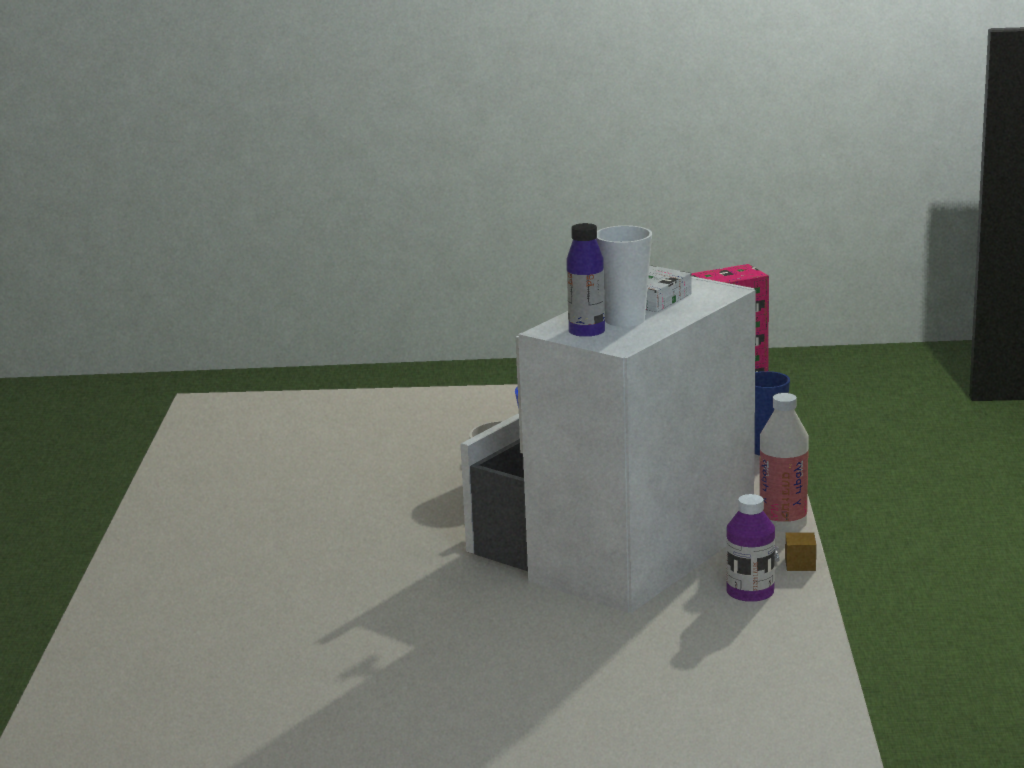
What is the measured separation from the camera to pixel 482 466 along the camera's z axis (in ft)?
7.960

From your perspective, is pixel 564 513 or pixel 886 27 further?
pixel 886 27

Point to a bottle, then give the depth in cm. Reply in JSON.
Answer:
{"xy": [784, 466], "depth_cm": 247.9}

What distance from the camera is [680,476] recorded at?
2352mm

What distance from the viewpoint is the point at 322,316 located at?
540.0 cm

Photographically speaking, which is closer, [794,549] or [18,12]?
[794,549]

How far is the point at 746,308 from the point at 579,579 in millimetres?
400

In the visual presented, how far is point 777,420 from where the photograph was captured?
97.44 inches

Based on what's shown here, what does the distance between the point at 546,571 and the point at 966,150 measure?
321.1 centimetres

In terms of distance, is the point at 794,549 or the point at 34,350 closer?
the point at 794,549

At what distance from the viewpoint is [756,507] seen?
2.308m

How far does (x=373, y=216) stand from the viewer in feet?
17.366

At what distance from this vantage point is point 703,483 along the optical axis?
240.1 cm

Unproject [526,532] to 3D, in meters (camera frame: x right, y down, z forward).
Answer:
(0.018, 0.186, 2.388)

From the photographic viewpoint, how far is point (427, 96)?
16.962 ft

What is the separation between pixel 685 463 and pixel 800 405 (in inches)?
107.58

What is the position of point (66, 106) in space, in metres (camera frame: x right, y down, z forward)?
(-1.209, -0.753, 5.175)

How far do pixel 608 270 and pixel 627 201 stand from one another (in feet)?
9.957
